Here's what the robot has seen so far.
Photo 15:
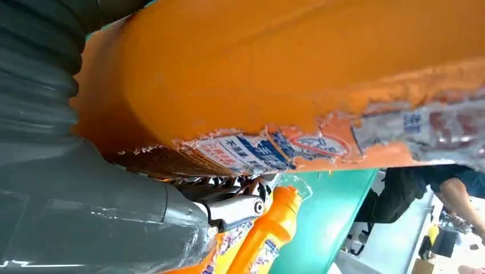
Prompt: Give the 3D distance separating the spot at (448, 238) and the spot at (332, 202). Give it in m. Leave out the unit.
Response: 1.94

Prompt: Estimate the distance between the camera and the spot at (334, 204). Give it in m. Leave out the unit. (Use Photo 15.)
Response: 0.62

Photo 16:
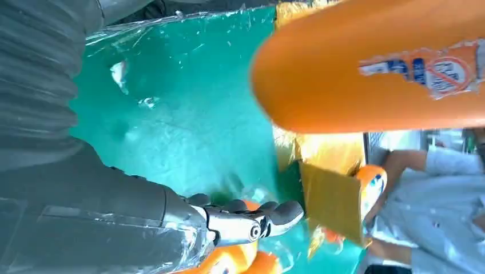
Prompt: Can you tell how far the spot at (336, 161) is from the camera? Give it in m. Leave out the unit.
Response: 0.58

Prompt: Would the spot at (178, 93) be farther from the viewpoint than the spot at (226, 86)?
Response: no

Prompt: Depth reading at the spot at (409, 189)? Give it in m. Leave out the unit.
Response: 0.83

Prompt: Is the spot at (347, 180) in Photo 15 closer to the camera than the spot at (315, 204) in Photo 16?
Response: no

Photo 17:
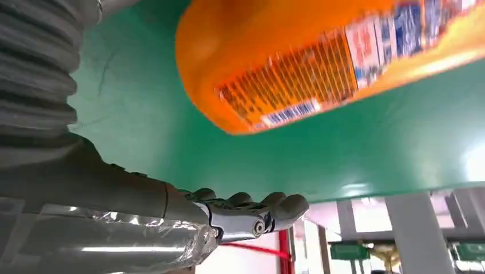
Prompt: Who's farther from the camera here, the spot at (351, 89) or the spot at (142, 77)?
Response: spot at (142, 77)

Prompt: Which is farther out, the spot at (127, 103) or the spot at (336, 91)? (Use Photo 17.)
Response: spot at (127, 103)

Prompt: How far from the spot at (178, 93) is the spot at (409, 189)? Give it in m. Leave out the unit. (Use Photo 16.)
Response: 0.86

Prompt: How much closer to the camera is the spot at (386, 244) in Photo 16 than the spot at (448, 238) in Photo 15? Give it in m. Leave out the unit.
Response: 0.94

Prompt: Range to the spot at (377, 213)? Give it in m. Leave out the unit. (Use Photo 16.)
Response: 0.92

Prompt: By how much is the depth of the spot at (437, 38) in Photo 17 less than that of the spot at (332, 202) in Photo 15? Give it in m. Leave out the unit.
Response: 0.50

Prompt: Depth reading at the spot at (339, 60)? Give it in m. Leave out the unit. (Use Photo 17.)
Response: 0.11

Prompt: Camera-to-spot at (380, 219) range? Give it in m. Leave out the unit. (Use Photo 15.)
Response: 1.67

